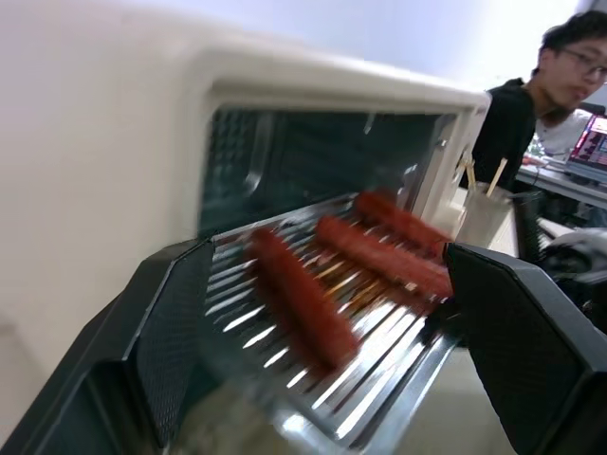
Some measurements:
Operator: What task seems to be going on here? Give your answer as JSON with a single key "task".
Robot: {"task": "cooking or handling sausages on a toaster oven rack"}
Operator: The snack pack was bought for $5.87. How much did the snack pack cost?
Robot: It cost $5.87
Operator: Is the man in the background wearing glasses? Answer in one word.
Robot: Yes
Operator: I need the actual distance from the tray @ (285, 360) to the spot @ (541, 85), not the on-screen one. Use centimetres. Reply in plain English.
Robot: About 112.9 centimetres, straight-line.
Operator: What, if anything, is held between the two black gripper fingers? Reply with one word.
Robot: Nothing
